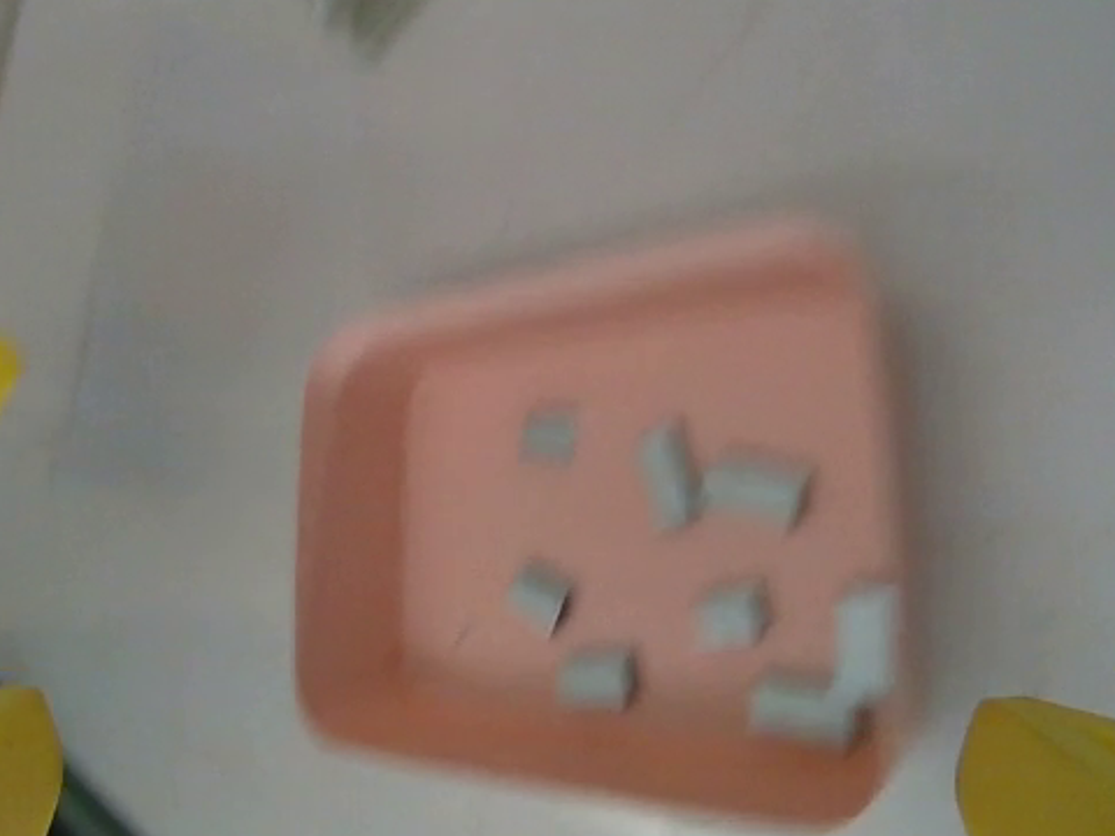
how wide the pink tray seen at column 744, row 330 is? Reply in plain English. 177 mm
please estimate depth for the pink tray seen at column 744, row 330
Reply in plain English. Estimated at 248 mm.
